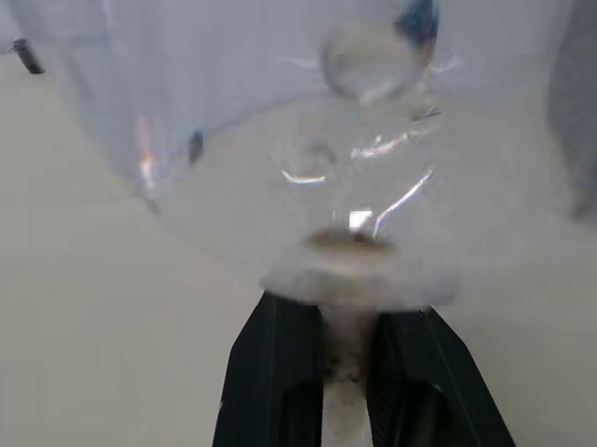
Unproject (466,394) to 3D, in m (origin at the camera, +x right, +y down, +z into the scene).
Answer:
(0.027, 0.027, 0.061)

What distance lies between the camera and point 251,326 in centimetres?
7.0

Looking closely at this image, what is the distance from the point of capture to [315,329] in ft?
0.215

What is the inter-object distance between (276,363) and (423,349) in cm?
2.5

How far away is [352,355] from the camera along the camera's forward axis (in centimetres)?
7.5

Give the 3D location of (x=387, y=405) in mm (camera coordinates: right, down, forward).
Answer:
(16, 33, 70)

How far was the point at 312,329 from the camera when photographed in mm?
65

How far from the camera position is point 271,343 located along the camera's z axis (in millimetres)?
63

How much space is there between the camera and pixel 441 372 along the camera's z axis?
0.205 ft

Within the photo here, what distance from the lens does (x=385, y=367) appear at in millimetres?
67

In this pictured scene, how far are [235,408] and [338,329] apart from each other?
23 mm

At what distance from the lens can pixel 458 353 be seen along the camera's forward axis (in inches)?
2.64

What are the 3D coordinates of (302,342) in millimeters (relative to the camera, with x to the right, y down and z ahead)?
(1, 19, 63)

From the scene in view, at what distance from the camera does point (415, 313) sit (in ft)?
0.236
